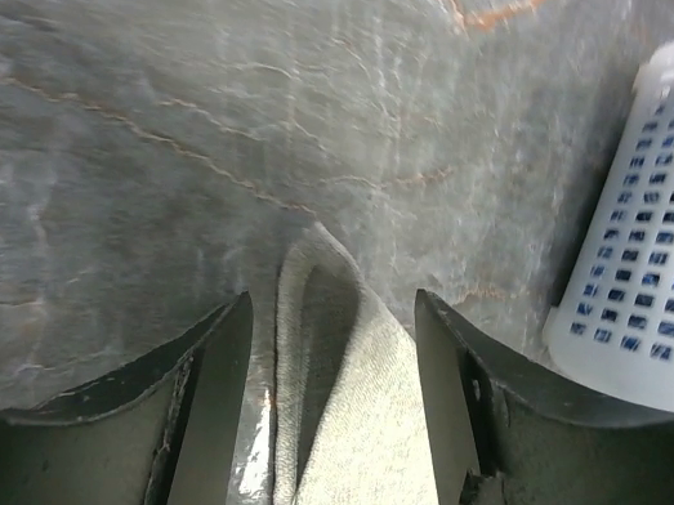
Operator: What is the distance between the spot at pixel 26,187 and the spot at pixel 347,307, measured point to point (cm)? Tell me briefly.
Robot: The distance from the spot at pixel 26,187 to the spot at pixel 347,307 is 9.2 cm.
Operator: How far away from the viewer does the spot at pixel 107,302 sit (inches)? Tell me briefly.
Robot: The distance from the camera to the spot at pixel 107,302 is 5.1 in.
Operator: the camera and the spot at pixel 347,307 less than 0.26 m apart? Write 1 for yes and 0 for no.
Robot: 1
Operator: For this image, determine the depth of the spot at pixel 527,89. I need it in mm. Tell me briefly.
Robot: The spot at pixel 527,89 appears at a camera distance of 225 mm.
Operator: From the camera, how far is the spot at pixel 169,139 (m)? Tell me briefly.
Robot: In camera coordinates, the spot at pixel 169,139 has a depth of 0.130 m.
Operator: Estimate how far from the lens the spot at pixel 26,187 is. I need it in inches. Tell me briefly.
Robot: From the viewpoint of this photo, the spot at pixel 26,187 is 4.4 in away.
